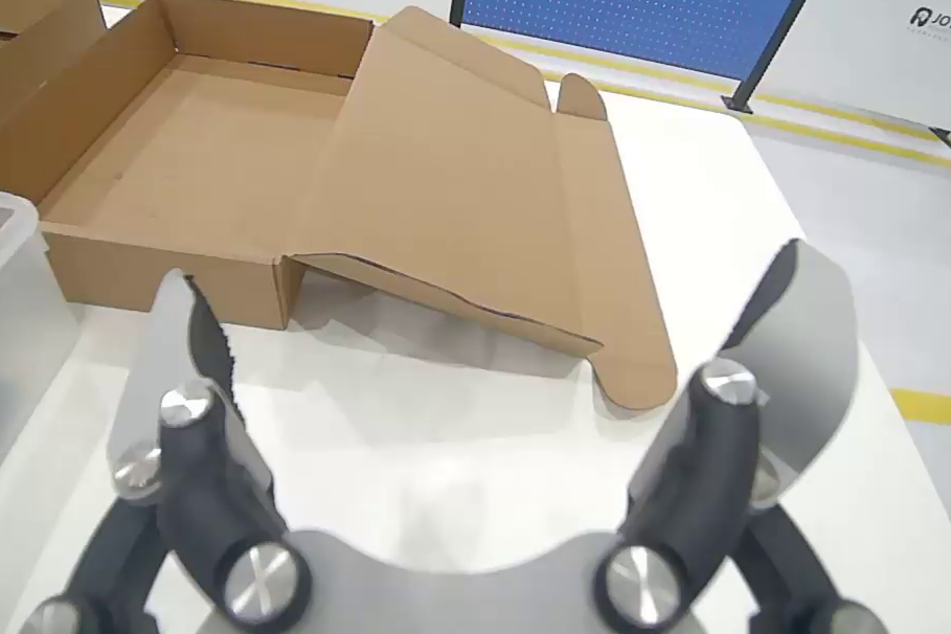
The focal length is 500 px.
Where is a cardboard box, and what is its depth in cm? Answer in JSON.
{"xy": [238, 143], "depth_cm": 42.9}
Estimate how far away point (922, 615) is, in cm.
25.0
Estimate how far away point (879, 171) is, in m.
2.167
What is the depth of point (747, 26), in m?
2.208
